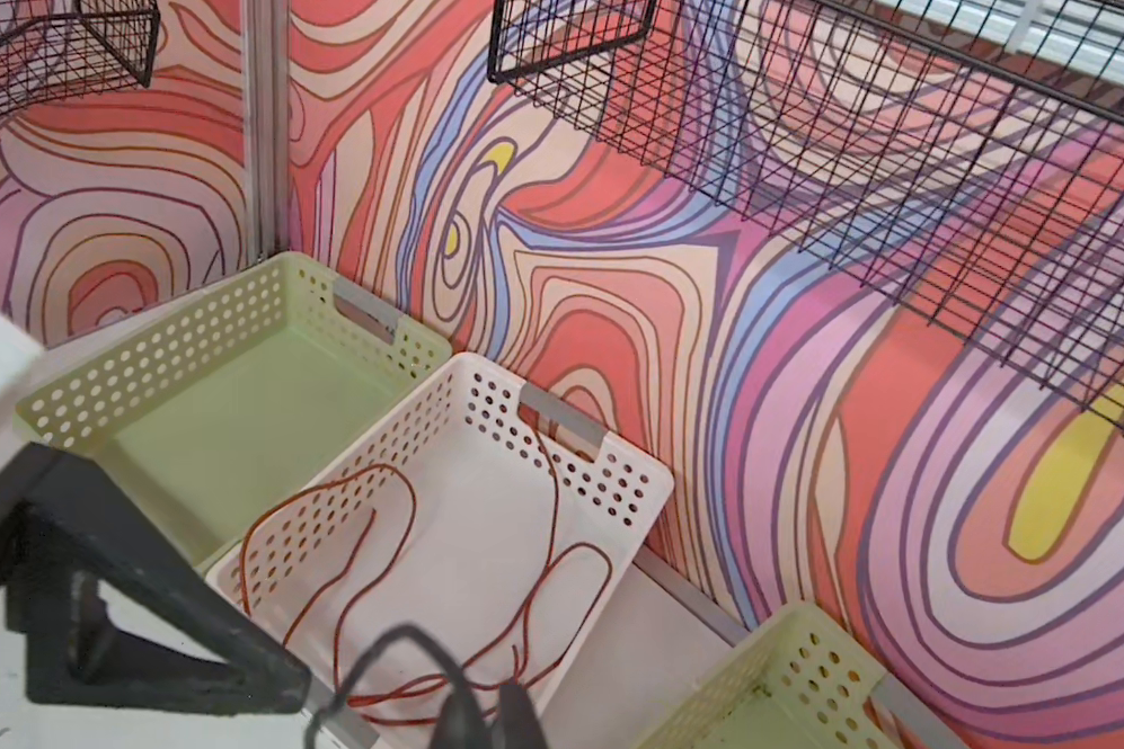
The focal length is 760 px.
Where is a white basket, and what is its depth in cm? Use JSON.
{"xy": [348, 576], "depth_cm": 57.3}
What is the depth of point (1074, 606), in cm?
44.8
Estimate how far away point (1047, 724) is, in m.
0.477
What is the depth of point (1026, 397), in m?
0.434
